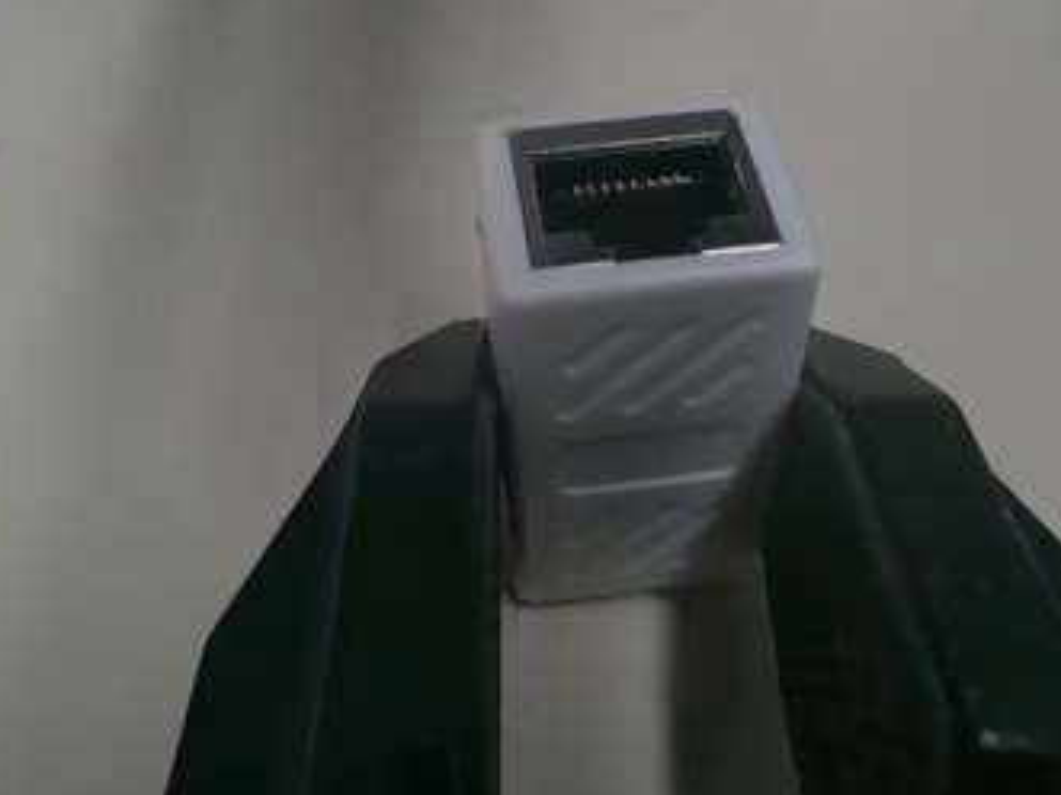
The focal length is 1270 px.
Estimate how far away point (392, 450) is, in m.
0.076
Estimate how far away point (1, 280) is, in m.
0.116
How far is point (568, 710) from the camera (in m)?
0.091
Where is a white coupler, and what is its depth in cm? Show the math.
Position in the image: (645, 315)
Endpoints: (496, 369), (806, 338)
Apparent span = √((806 - 496)² + (369 - 338)²) = 312 px
Actual span ≈ 2.0 cm
Depth = focal length × actual span / apparent span = 1270 × 2.0 / 312 = 8.1 cm
